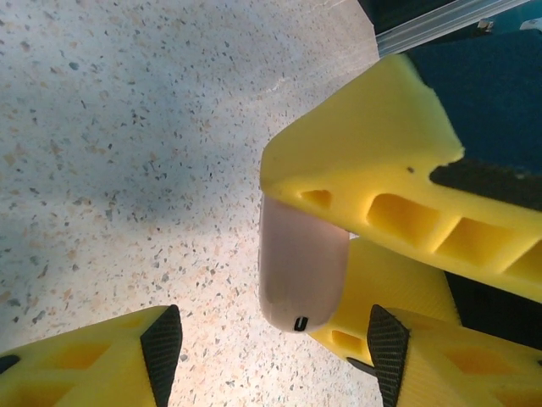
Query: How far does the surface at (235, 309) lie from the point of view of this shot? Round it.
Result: 17 cm.
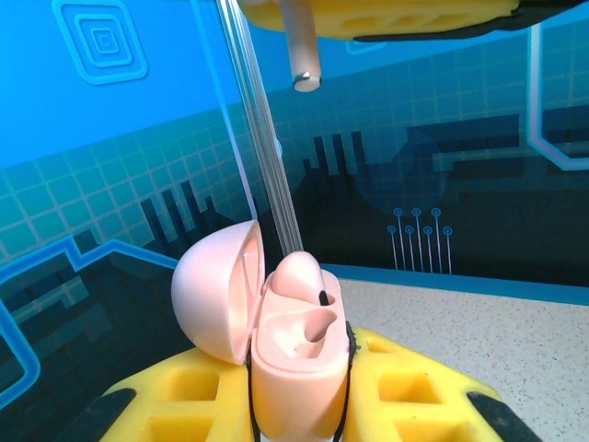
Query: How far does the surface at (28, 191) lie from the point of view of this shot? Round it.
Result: 45 cm.
